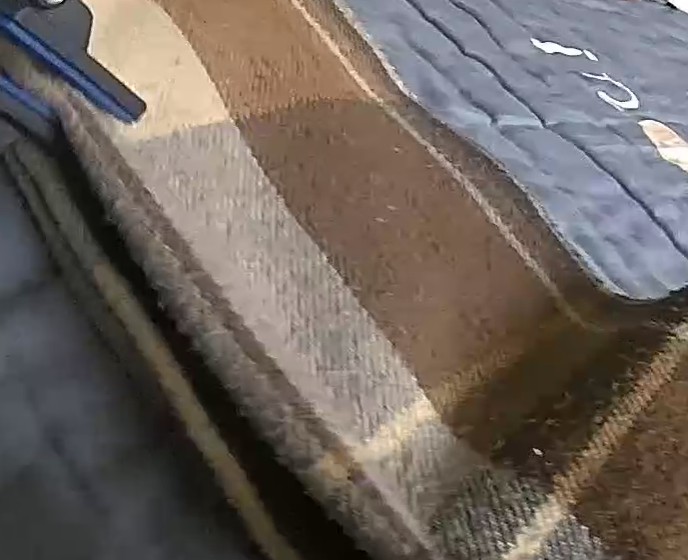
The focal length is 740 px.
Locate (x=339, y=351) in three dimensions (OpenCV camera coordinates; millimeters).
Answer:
(-1, 17, 177)

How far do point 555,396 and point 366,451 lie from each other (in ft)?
0.201

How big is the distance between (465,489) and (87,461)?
87 millimetres

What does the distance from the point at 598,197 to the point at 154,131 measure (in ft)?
0.797

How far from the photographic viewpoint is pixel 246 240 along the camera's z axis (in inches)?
7.33

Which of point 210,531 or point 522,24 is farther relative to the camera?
point 522,24

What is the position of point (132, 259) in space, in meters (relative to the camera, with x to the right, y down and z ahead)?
(-0.049, -0.006, 0.169)

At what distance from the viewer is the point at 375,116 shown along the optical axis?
249mm

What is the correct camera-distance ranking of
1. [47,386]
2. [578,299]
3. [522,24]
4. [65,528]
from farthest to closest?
[522,24] → [578,299] → [47,386] → [65,528]

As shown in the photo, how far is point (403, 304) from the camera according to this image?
198 millimetres

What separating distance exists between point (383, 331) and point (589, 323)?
7.3cm

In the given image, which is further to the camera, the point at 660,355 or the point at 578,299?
the point at 578,299

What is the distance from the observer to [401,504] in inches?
6.10

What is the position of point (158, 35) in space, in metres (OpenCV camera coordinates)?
(-0.062, -0.081, 0.230)

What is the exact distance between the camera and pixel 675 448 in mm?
178

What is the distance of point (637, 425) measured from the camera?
0.179 m

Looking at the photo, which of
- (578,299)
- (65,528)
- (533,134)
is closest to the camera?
(65,528)

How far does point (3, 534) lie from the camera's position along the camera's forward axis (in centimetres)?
13.5

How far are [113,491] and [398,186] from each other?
125 mm

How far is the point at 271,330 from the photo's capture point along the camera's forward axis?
16.8 centimetres

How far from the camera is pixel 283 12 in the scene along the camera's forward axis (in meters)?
0.270

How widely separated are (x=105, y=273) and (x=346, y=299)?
0.061 m

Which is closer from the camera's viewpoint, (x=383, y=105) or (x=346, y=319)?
(x=346, y=319)
